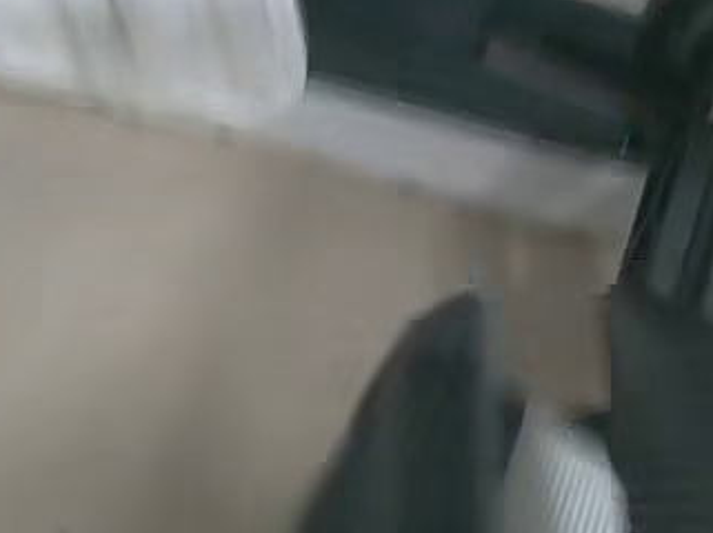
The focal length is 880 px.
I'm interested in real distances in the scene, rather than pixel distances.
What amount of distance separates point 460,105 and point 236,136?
2.19 inches

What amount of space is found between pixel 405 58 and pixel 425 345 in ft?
0.428

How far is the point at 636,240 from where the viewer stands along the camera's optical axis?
0.545 feet

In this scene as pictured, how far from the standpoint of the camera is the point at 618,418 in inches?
2.88

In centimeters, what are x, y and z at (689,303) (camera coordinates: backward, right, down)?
(-15.2, 6.0, 0.7)

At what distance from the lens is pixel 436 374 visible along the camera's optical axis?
0.079m

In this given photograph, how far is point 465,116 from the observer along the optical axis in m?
0.201

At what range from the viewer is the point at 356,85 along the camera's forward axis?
204 mm

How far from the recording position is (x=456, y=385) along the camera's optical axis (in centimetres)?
7.6

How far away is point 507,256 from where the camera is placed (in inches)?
8.31

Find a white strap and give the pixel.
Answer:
(569, 520)

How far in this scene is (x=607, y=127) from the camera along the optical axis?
0.638ft

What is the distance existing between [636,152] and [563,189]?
0.066 ft

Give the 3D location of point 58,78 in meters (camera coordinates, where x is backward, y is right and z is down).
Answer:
(-0.220, -0.070, -0.044)
